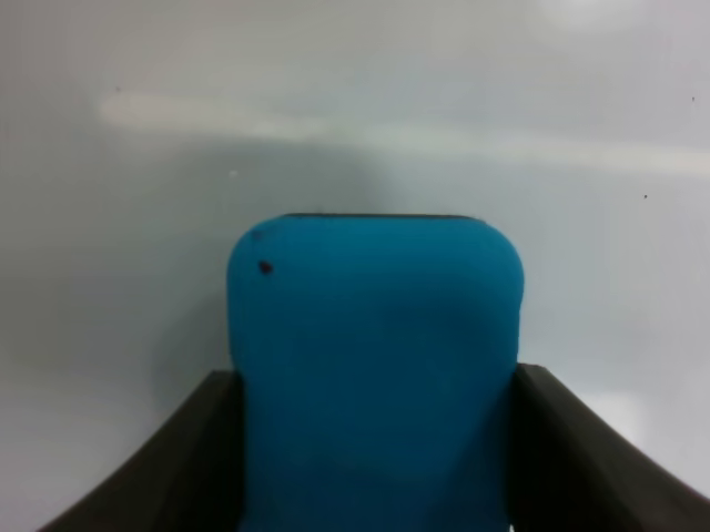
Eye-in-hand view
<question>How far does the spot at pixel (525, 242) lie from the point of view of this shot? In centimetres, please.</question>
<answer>approx. 17.3 centimetres</answer>
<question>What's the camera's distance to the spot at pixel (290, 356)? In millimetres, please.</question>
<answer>approx. 111 millimetres</answer>
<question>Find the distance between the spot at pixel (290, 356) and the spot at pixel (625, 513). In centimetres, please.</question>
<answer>approx. 5.5 centimetres</answer>
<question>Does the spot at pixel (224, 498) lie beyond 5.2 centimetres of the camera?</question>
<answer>yep</answer>
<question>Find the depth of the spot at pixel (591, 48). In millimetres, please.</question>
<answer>approx. 172 millimetres</answer>
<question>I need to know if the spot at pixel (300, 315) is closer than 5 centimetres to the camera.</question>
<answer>nope</answer>
